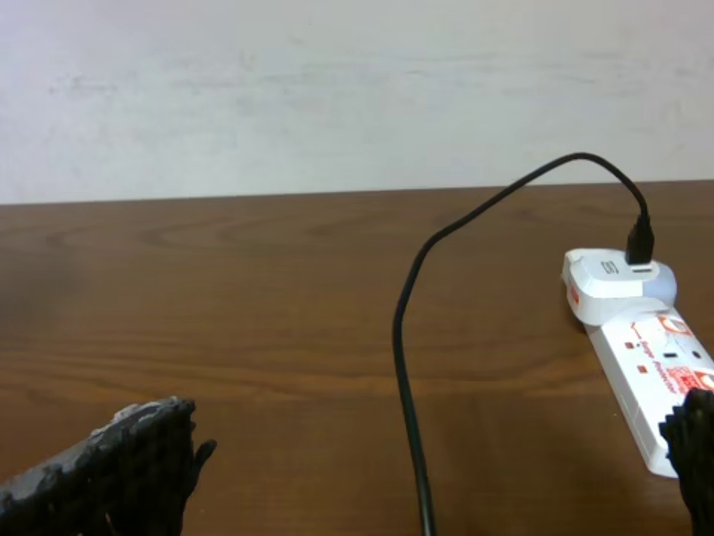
Side of the white adapter with respect to the end effector: left or right?
Right.
how far is the white adapter in front of gripper along the direction its pointing
In centimetres, please.
17.4 centimetres.
